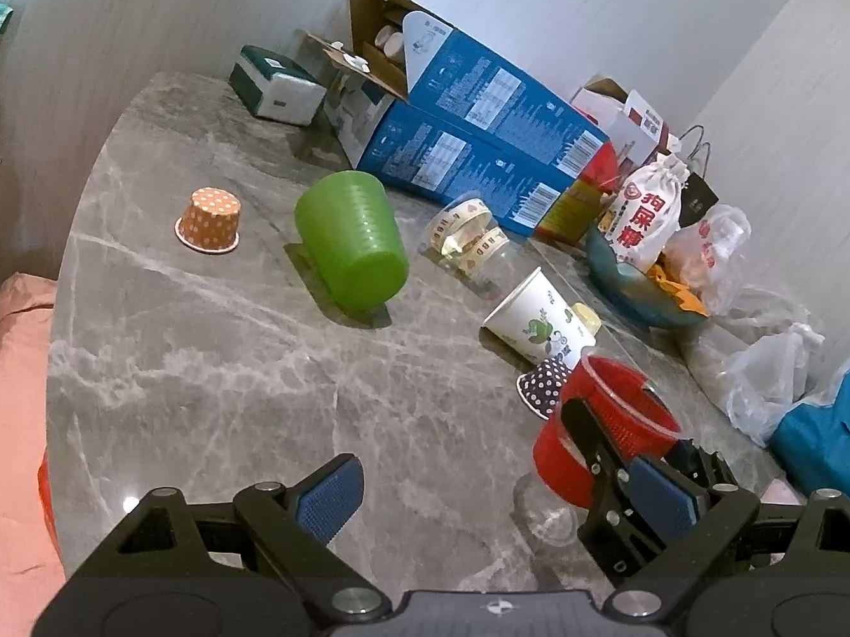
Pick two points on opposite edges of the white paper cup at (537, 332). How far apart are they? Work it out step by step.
True size ≈ 5.8 cm
Opposite edges: (517, 352), (567, 304)
Size in the image = √((567 - 517)² + (352 - 304)²) = 69 px
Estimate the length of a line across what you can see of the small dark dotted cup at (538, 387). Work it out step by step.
True size ≈ 4.6 cm
Opposite edges: (528, 408), (555, 357)
Size in the image = √((555 - 528)² + (408 - 357)²) = 58 px
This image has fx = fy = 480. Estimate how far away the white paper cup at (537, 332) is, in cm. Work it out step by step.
Depth = focal length · true size / size in the image = 480 · 5.8 / 69 = 40.3 cm
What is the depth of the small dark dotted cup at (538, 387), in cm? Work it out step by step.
Depth = focal length · true size / size in the image = 480 · 4.6 / 58 = 38.1 cm
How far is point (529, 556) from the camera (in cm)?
25.1
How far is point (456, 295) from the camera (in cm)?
43.5
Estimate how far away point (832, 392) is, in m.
0.67
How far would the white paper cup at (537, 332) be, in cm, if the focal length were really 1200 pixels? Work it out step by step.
Depth = focal length · true size / size in the image = 1200 · 5.8 / 69 = 100.9 cm
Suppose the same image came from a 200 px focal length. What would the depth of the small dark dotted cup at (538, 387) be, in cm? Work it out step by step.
Depth = focal length · true size / size in the image = 200 · 4.6 / 58 = 15.9 cm
